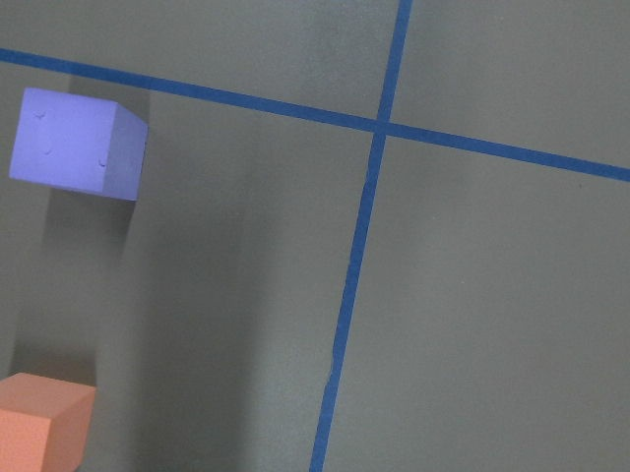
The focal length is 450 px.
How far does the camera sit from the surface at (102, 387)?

~13.9 inches

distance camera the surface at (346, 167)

~14.2 inches

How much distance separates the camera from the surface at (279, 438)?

~14.0 inches

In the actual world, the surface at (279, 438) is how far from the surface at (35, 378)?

~7.6 inches

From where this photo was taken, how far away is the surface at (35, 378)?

~13.6 inches

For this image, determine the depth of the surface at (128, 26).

~14.1 inches

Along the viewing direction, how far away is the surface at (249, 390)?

~14.0 inches

